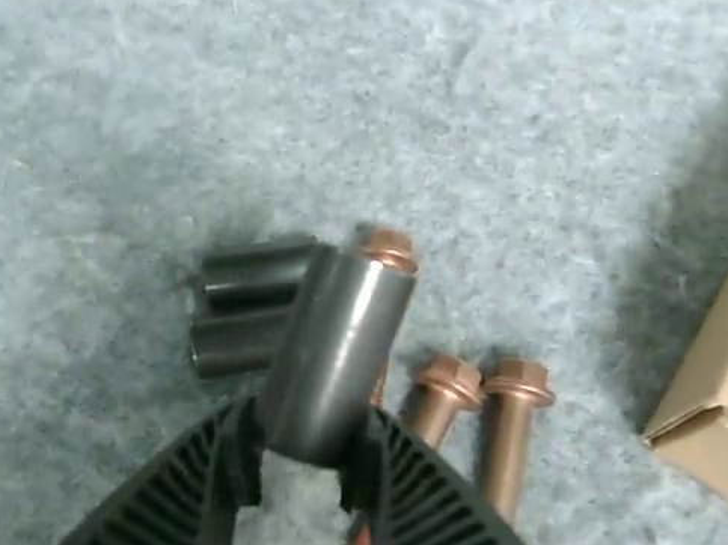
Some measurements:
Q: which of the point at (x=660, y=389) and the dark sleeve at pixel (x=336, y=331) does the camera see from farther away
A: point at (x=660, y=389)
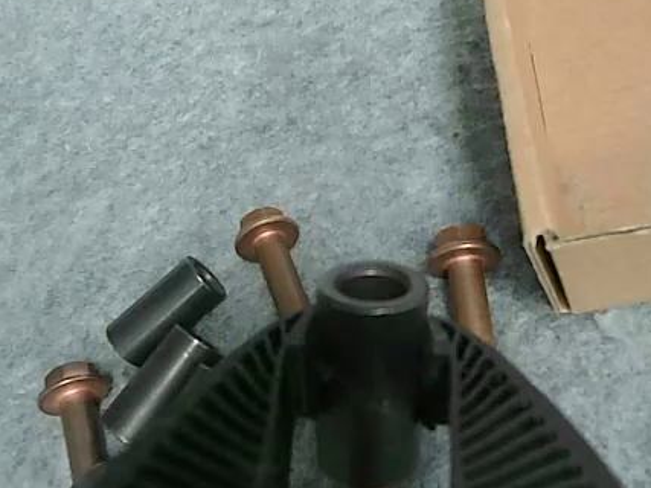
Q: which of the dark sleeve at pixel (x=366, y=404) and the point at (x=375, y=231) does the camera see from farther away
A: point at (x=375, y=231)
